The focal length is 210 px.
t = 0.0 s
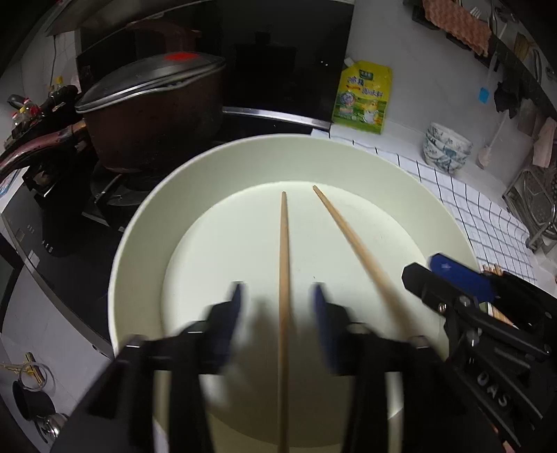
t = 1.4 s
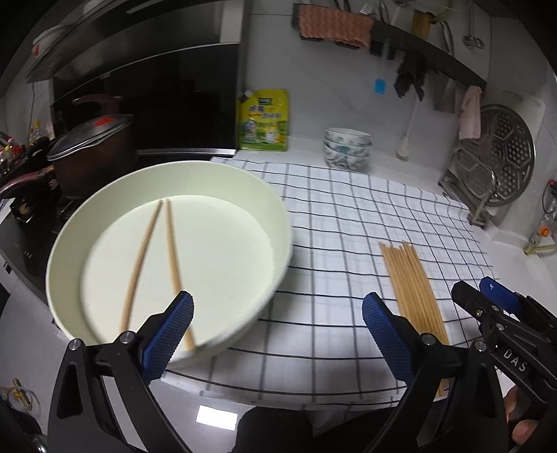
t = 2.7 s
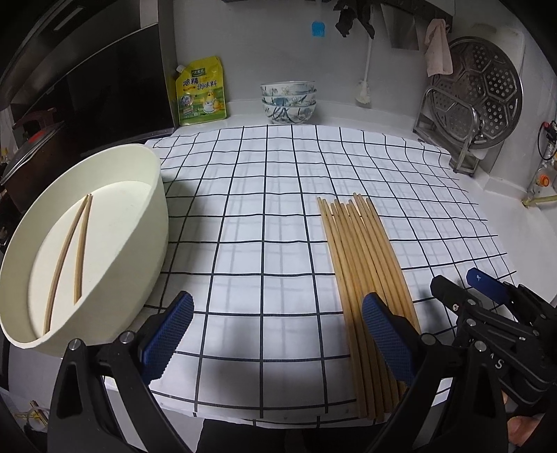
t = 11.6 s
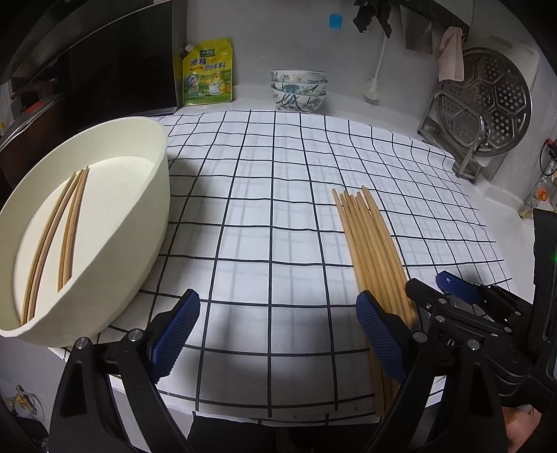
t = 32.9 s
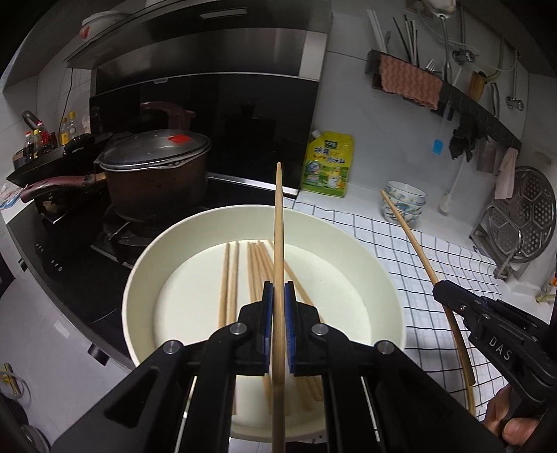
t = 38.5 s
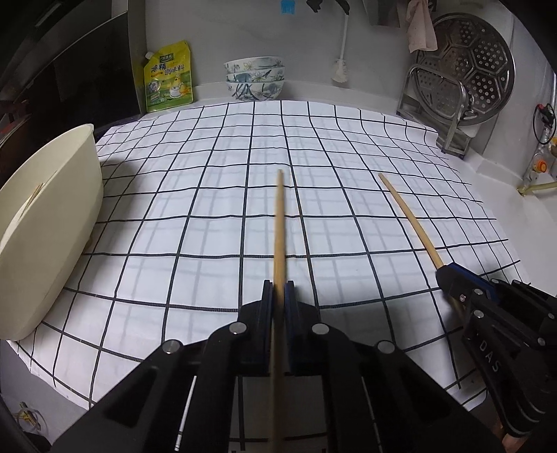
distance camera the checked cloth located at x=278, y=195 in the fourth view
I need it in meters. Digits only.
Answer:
0.234
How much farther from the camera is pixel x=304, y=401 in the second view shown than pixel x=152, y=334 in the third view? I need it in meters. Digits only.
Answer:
0.076
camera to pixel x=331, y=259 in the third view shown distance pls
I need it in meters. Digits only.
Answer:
0.202
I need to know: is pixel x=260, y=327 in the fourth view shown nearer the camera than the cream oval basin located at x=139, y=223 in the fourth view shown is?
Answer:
Nope
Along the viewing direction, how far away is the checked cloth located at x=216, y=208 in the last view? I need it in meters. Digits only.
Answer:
0.173
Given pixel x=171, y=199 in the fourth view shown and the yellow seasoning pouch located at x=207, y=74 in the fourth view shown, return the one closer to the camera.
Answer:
pixel x=171, y=199 in the fourth view shown
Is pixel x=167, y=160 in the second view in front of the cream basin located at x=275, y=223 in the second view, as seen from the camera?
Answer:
Nope
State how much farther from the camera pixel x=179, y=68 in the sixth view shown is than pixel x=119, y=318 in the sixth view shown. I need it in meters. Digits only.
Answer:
0.239
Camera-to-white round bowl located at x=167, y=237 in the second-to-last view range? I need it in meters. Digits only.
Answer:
0.232
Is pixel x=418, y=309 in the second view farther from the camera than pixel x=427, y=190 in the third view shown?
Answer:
Nope
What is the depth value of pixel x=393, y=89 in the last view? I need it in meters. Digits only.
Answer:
0.409
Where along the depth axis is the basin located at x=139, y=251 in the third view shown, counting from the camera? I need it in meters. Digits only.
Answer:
0.132
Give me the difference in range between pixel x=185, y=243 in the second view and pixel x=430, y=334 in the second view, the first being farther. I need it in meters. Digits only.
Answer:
0.182
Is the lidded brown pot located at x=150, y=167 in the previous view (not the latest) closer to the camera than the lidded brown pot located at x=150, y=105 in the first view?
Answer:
Nope
